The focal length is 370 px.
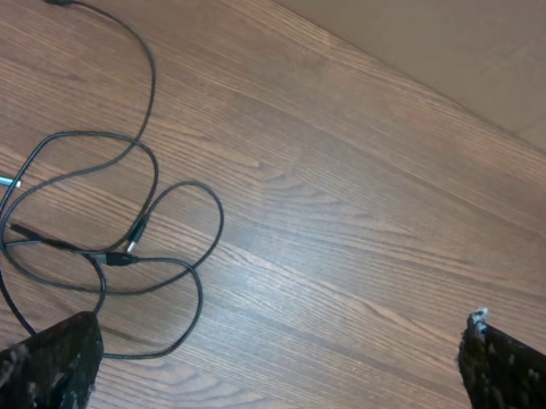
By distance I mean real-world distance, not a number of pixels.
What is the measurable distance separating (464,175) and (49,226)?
61.6 cm

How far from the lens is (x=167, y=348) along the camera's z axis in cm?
45.3

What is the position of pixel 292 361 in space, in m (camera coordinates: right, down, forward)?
(0.027, 0.208, 0.485)

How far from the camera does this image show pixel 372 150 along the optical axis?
57.4 cm

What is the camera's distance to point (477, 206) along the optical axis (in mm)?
603

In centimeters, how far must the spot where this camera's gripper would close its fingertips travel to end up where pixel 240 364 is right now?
41.3

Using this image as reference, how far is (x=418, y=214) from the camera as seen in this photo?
22.53 inches

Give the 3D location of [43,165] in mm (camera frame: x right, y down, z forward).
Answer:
(-280, -48, 459)

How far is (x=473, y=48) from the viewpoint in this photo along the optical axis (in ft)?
1.71

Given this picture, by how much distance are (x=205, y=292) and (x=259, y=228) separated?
0.360 ft

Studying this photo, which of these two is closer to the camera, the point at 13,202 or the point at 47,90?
the point at 13,202

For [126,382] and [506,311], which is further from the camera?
[506,311]

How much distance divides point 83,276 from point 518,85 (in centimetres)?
67.0

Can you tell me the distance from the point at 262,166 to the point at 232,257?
0.13 m

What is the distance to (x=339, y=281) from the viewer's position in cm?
52.1

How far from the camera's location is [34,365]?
0.238 feet

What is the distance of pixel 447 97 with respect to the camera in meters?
0.63

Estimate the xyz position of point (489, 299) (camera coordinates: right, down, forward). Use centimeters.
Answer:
(34.7, 15.2, 57.4)

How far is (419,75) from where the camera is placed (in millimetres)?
612

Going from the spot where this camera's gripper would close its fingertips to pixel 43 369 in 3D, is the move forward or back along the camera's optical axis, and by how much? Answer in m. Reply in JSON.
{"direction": "back", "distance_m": 0.020}

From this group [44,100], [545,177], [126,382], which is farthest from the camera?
[545,177]

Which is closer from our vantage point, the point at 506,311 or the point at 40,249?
the point at 40,249

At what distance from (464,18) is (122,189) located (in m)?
0.51

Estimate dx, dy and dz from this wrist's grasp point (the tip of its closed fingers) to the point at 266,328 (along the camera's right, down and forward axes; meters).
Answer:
(-0.010, 0.130, 0.390)

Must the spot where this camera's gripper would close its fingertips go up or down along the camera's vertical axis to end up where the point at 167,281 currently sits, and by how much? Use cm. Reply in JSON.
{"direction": "down", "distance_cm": 6.2}

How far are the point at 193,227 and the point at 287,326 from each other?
0.18m

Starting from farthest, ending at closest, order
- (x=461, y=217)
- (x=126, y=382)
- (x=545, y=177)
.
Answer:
(x=545, y=177) → (x=461, y=217) → (x=126, y=382)
